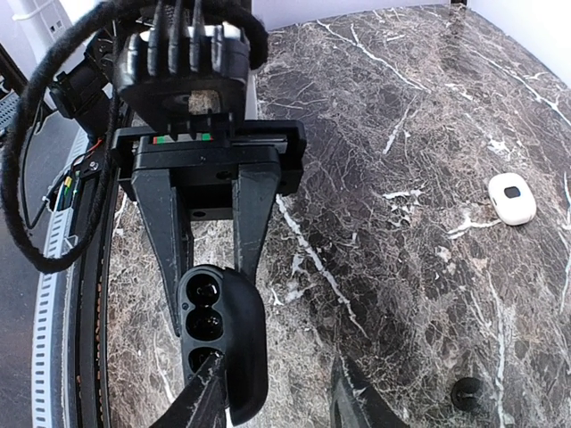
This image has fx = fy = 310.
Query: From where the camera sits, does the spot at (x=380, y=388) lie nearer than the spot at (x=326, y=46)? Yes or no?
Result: yes
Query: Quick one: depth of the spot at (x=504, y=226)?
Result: 23.5cm
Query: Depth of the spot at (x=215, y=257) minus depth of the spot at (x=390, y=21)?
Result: -17.7cm
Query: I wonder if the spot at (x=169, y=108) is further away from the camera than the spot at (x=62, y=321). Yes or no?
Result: no
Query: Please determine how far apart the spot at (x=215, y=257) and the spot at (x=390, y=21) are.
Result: 50.8cm
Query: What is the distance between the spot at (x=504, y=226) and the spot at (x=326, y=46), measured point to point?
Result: 37.3cm
